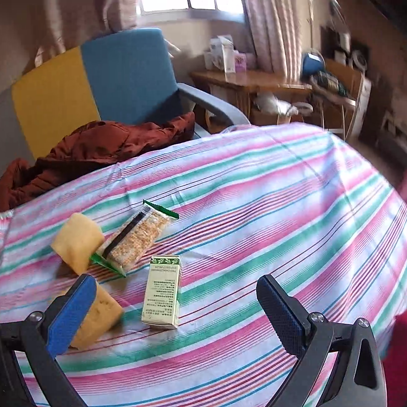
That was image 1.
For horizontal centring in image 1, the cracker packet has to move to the right.
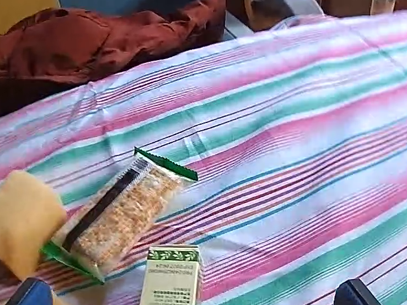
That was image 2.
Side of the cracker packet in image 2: left.
